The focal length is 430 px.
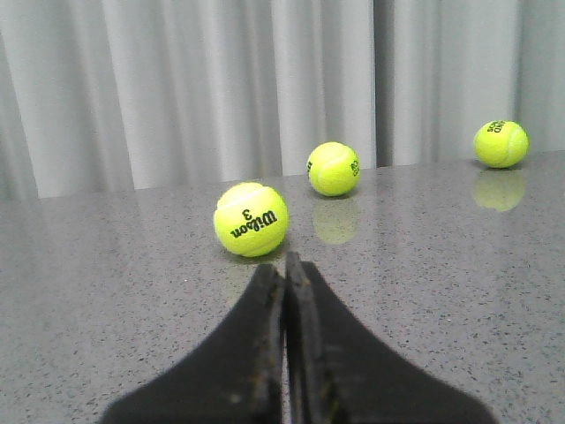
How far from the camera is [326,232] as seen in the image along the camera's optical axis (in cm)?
43.5

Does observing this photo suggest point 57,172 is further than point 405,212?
Yes

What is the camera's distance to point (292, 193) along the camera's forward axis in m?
0.573

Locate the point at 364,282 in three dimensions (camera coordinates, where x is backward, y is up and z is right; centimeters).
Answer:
(-33.6, -6.8, 6.3)

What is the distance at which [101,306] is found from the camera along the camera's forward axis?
1.095 feet

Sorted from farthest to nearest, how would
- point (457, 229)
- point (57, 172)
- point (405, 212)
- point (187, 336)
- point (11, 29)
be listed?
point (57, 172), point (11, 29), point (405, 212), point (457, 229), point (187, 336)

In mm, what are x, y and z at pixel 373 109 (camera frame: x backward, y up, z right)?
(-646, 125, 134)

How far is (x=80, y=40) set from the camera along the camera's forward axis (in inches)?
23.84

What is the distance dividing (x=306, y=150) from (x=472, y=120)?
256 mm

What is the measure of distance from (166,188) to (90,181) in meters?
0.120

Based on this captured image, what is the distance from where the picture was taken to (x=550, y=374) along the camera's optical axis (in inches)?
9.10

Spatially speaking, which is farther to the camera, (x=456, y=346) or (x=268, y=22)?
(x=268, y=22)

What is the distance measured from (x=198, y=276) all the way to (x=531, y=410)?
248mm

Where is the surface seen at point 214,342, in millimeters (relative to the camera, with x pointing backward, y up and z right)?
(-73, -25, -11)

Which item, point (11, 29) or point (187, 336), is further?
point (11, 29)

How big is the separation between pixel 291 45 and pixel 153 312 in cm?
41.8

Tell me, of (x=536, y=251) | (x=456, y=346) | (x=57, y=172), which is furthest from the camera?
(x=57, y=172)

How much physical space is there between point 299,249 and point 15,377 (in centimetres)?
23.1

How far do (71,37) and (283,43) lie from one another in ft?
0.956

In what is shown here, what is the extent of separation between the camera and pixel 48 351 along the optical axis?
284 mm

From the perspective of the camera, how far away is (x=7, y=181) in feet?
2.150

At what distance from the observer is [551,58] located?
64.8 cm

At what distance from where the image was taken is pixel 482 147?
0.587 meters
